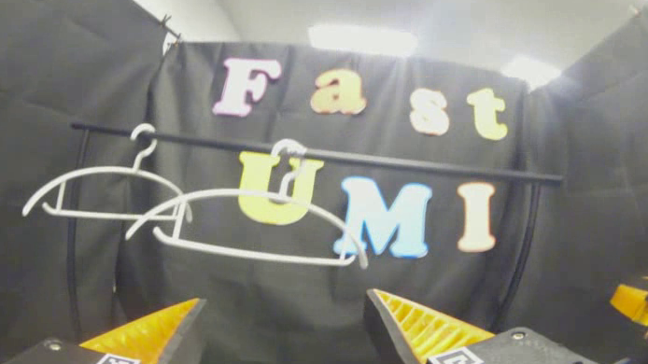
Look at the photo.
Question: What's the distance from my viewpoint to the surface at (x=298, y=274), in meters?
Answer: Around 1.025 m.

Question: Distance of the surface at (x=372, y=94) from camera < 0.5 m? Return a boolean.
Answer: false

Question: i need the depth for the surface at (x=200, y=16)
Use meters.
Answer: It's about 1.993 m away.

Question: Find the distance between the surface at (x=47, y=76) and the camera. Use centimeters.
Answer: Looks like 66.4 cm.

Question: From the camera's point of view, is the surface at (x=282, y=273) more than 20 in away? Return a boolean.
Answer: true

